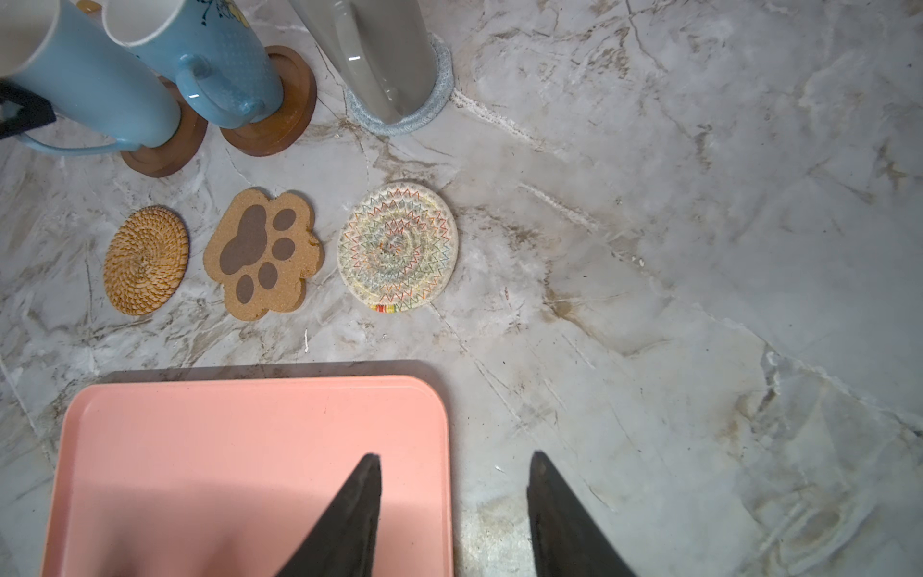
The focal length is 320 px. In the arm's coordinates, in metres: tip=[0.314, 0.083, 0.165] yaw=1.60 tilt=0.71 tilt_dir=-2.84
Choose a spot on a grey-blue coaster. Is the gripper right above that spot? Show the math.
Grey-blue coaster: at (440, 94)
Spot straight below the gripper: (503, 406)
Offset right in the picture ≈ -0.047 m
Offset up in the picture ≈ 0.243 m
Picture right, in the arm's axes = (cos(yaw), sin(yaw)) = (cos(1.60), sin(1.60)) = (-0.029, 1.000)
Picture up, in the arm's axes = (-sin(yaw), cos(yaw)) = (-1.000, -0.029)
Move = offset right × picture right + offset up × picture up = -0.047 × (-0.029, 1.000) + 0.243 × (-1.000, -0.029) = (-0.242, -0.054) m
New position = tip + move = (0.314, 0.083) + (-0.242, -0.054) = (0.072, 0.029) m
Distance to move = √((-0.242)² + (-0.054)²) = 0.248 m
Lined up (within 0.02 m)? 0.248 ≥ 0.02, so no
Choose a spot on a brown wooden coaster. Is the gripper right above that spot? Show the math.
Brown wooden coaster: at (165, 145)
Spot straight below the gripper: (503, 406)
Offset right in the picture ≈ -0.348 m
Offset up in the picture ≈ 0.236 m
Picture right, in the arm's axes = (cos(yaw), sin(yaw)) = (cos(1.60), sin(1.60)) = (-0.029, 1.000)
Picture up, in the arm's axes = (-sin(yaw), cos(yaw)) = (-1.000, -0.029)
Move = offset right × picture right + offset up × picture up = -0.348 × (-0.029, 1.000) + 0.236 × (-1.000, -0.029) = (-0.226, -0.355) m
New position = tip + move = (0.314, 0.083) + (-0.226, -0.355) = (0.088, -0.272) m
Distance to move = √((-0.226)² + (-0.355)²) = 0.421 m
Lined up (within 0.02 m)? 0.421 ≥ 0.02, so no
